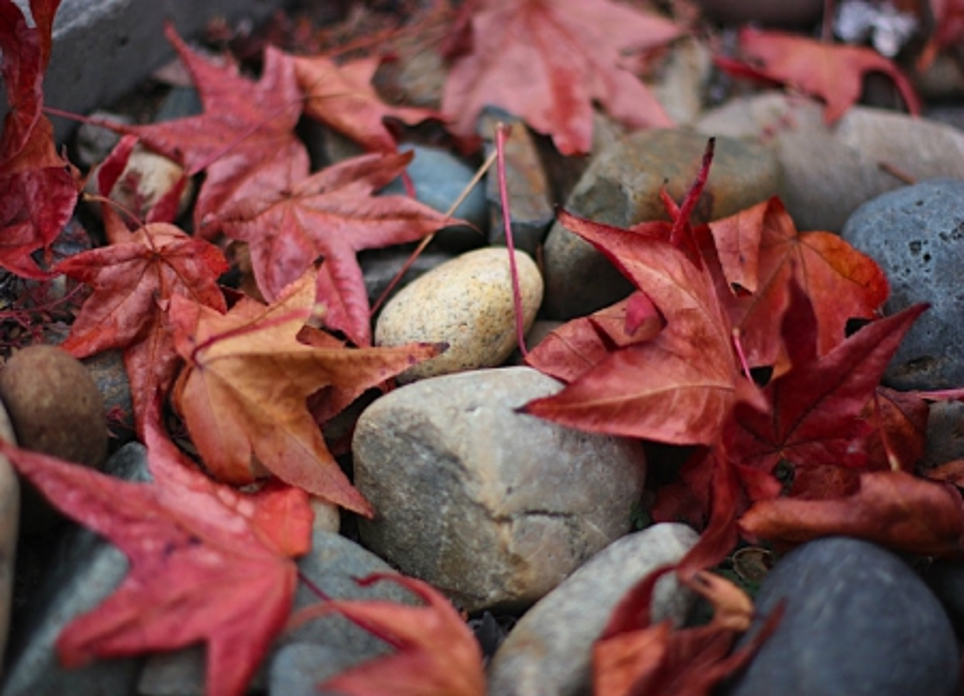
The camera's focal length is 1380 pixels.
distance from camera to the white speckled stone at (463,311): 45.5cm
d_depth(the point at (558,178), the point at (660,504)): 9.5cm
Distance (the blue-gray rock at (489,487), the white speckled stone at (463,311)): 7.0cm
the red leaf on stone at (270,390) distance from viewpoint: 40.8cm
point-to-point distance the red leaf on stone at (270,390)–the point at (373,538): 6.3cm
